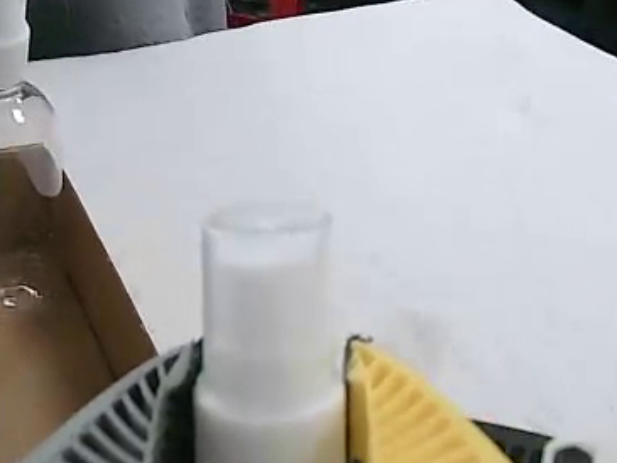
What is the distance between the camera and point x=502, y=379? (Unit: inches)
12.6 in from the camera.
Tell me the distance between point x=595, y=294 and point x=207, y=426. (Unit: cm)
Estimated: 30.7 cm.
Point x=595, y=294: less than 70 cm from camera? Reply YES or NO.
YES
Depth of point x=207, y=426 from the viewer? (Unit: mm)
Roughly 109 mm from the viewpoint.
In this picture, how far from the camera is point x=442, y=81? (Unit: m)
I'd estimate 0.534 m.
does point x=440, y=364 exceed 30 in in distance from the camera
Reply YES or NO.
NO
